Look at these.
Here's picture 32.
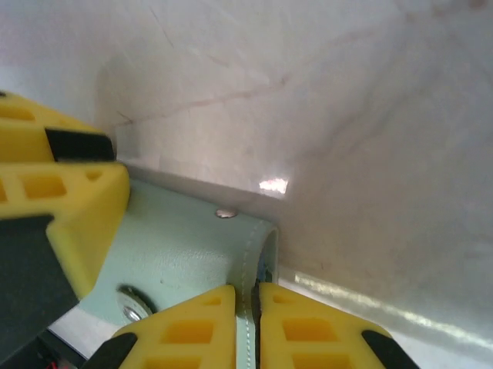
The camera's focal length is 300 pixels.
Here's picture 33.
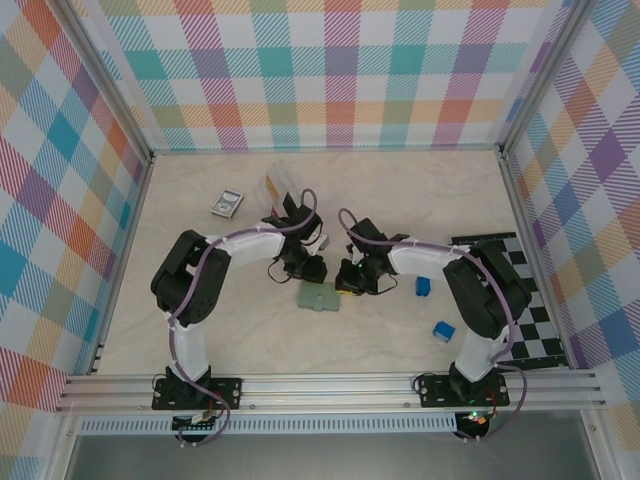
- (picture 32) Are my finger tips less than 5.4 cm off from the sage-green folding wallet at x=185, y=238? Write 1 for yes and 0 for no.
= 1
